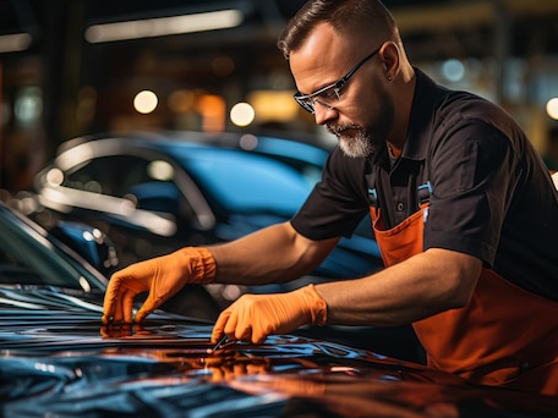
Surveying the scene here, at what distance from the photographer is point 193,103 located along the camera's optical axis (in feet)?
64.4

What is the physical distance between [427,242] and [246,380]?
640mm

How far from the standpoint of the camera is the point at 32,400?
219cm

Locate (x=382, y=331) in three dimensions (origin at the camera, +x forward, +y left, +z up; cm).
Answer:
(505, -44, -53)

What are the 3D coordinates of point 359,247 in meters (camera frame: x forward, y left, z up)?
(5.89, -0.40, -0.19)

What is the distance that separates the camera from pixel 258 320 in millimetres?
2614

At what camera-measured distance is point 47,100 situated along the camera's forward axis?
49.7 ft

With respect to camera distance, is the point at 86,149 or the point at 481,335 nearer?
the point at 481,335

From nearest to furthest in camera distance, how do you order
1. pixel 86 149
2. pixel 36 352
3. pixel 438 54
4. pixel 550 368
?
pixel 36 352, pixel 550 368, pixel 86 149, pixel 438 54

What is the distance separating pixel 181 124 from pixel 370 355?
16.9m

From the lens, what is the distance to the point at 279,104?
18916 millimetres

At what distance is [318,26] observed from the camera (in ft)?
9.73

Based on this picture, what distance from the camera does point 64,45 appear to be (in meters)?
15.2

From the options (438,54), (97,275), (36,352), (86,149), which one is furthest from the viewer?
(438,54)

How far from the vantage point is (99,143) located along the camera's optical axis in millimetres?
8309

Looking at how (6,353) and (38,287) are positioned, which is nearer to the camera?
(6,353)

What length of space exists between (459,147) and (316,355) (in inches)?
23.4

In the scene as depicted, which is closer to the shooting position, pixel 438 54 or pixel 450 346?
pixel 450 346

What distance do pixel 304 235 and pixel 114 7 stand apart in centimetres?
1302

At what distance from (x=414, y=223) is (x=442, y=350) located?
365 mm

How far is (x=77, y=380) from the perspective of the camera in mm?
2308

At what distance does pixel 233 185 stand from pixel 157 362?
15.0 feet

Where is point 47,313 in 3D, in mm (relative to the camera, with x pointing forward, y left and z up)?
(3145, 613, -277)
